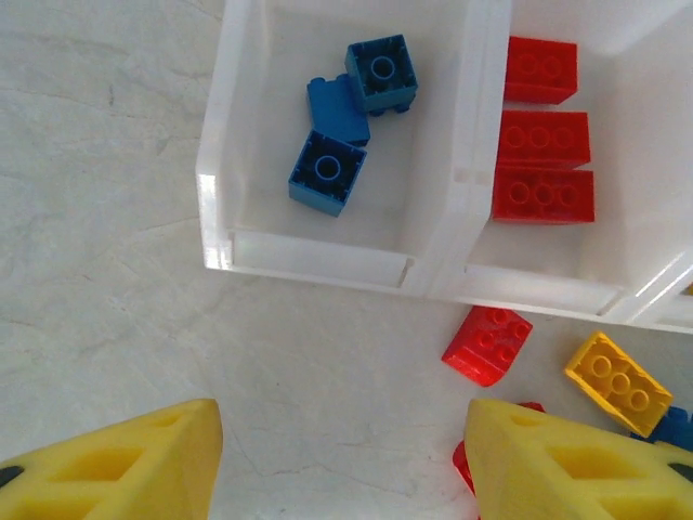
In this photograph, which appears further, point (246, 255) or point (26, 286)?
point (26, 286)

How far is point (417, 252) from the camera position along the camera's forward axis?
0.22 meters

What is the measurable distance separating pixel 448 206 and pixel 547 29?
0.15 m

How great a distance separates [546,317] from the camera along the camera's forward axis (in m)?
0.28

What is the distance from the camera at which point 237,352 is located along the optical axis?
25.3 centimetres

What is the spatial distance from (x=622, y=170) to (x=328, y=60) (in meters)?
0.19

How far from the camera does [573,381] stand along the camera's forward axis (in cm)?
26.6

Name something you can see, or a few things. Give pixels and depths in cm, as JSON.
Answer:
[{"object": "tray", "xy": [325, 265], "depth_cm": 22.3}]

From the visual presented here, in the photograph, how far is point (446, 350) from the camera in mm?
265

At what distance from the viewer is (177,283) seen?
9.89 inches

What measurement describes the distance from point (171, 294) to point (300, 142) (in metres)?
0.12

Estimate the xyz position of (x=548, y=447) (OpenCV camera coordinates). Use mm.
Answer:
(34, 31, 69)

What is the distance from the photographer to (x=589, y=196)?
25.7cm

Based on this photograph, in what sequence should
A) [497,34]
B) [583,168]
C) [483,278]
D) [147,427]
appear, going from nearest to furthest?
[147,427]
[497,34]
[483,278]
[583,168]

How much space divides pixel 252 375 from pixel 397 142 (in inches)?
6.66

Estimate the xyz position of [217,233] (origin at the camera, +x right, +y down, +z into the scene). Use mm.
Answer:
(-60, -14, 207)

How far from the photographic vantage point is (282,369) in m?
0.26

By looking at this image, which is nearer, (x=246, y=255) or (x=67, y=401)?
(x=246, y=255)
